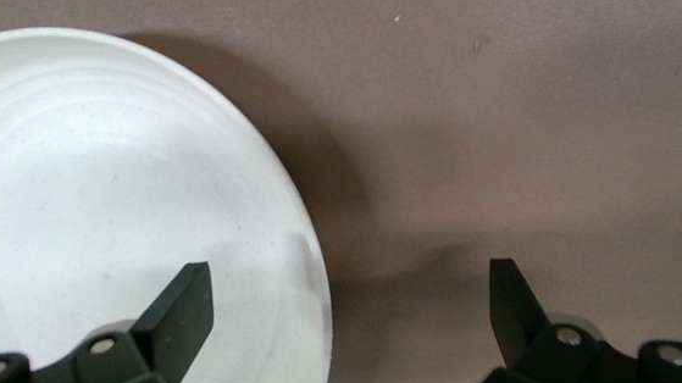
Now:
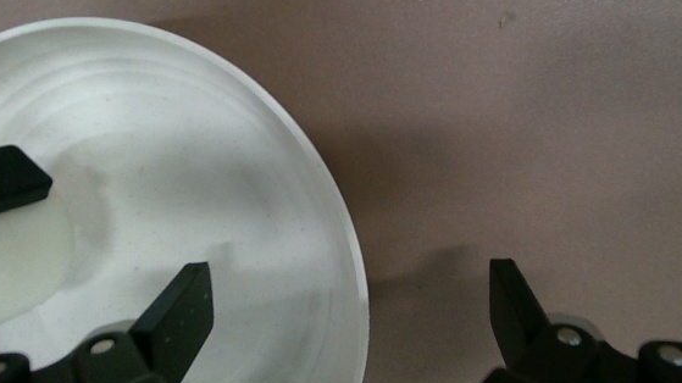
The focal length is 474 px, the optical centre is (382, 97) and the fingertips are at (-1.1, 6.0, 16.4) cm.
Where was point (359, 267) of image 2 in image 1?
[322, 275]
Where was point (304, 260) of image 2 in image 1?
[273, 272]
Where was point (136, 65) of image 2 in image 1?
[111, 74]
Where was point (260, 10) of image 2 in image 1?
[236, 25]
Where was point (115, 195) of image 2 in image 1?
[87, 203]
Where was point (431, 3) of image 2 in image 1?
[406, 23]
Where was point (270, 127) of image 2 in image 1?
[242, 142]
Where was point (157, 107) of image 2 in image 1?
[132, 117]
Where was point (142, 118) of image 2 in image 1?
[116, 127]
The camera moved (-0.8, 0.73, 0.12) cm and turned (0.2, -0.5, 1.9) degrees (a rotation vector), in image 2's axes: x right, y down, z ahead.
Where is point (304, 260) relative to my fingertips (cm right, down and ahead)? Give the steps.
In image 1: (273, 272)
Lens distortion: small
Without the rotation = (273, 272) rotated by (-0.2, 0.5, -1.9) degrees = (283, 277)
Disparity in x = 283 − 304 = -21 px
Pixels from centre = 283 − 382 = -99 px
Depth = (focal length × move right − pixels from centre × move ahead) ÷ disparity = (474 × (-0.8) − (-99) × 0.12) ÷ (-21) = (-379.2 − (-11.88)) ÷ (-21) = -367.32 ÷ (-21) = 17.5 cm
Right of the camera = (x − centre x) × depth ÷ focal length = (304 − 382) × 17.5 ÷ 474 = -2.9 cm
Down from the camera = (y − centre y) × depth ÷ focal length = (260 − 97) × 17.5 ÷ 474 = 6.0 cm
Offset = (right, down, depth) − fingertips = (-2.9, 6.0, 17.5) − (-1.1, 6.0, 16.4) = (-1.8, 0.0, 1.1) cm
Would the fingertips close on that exact spot? maybe
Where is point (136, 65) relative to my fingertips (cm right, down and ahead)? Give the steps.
In image 1: (111, 74)
Lens distortion: small
Without the rotation = (111, 74) rotated by (-0.2, 0.5, -1.9) degrees = (116, 85)
Disparity in x = 116 − 136 = -20 px
Pixels from centre = 116 − 382 = -266 px
Depth = (focal length × move right − pixels from centre × move ahead) ÷ disparity = (474 × (-0.8) − (-266) × 0.12) ÷ (-20) = (-379.2 − (-31.92)) ÷ (-20) = -347.28 ÷ (-20) = 17.4 cm
Right of the camera = (x − centre x) × depth ÷ focal length = (136 − 382) × 17.4 ÷ 474 = -9.0 cm
Down from the camera = (y − centre y) × depth ÷ focal length = (65 − 97) × 17.4 ÷ 474 = -1.2 cm
Offset = (right, down, depth) − fingertips = (-9.0, -1.2, 17.4) − (-1.1, 6.0, 16.4) = (-7.9, -7.2, 1.0) cm
Would the fingertips close on that exact spot? no
